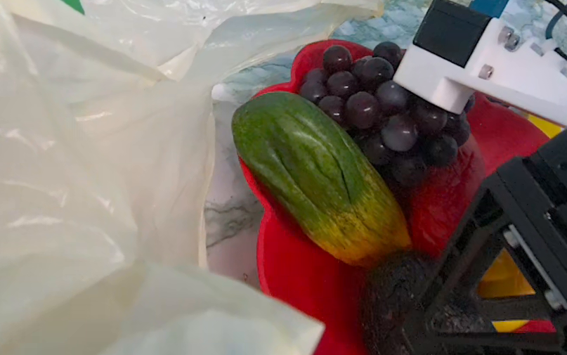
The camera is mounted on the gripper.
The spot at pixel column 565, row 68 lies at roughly 22.4 cm from the camera.
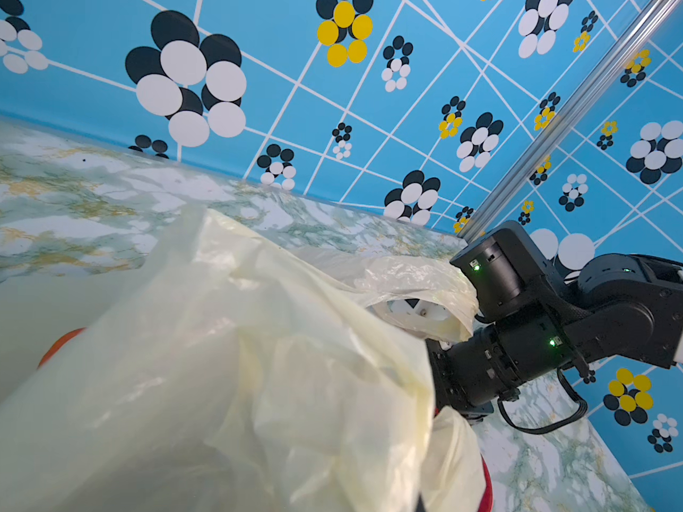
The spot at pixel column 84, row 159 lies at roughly 47.4 cm from the camera.
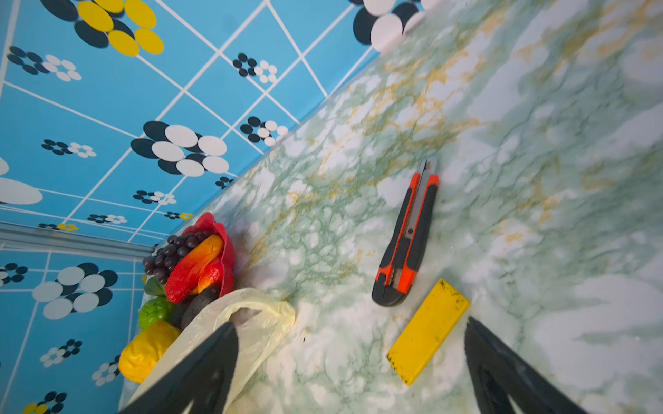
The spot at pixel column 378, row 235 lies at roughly 28.4 cm from the camera.
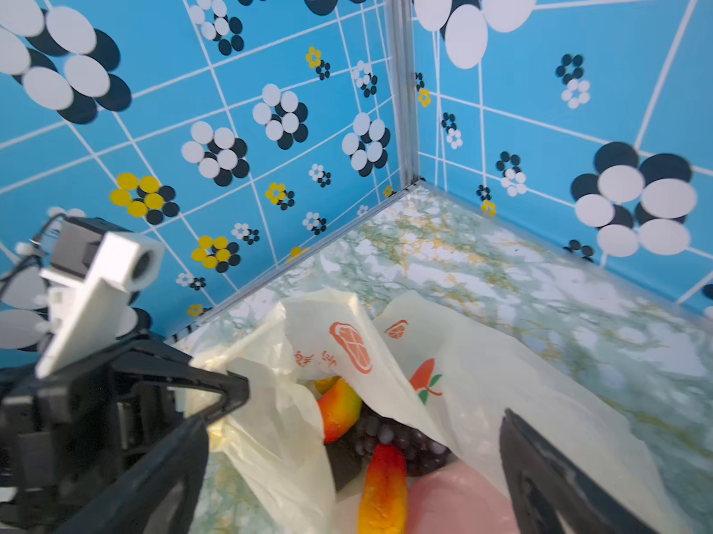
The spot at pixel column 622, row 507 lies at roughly 6.3 cm from the camera.
